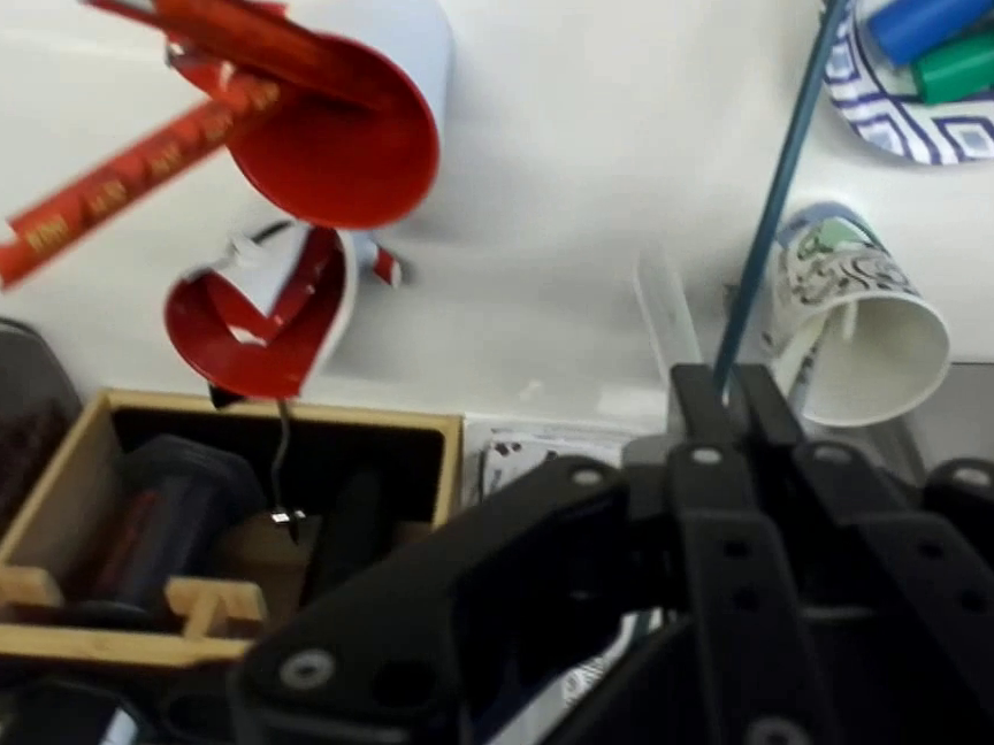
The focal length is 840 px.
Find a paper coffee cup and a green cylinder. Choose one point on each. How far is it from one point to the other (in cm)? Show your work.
Paper coffee cup: at (856, 332), depth ≈ 46.0 cm
Green cylinder: at (973, 62), depth ≈ 41.3 cm
Offset across the image ≈ 13.8 cm
Depth offset = 46.0 - 41.3 = 4.7 cm
Total distance = √(offset across the image² + depth offset²) = √(13.8² + 4.7²) = 14.6 cm
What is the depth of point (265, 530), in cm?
62.8
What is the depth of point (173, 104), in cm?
46.3
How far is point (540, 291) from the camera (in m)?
0.537
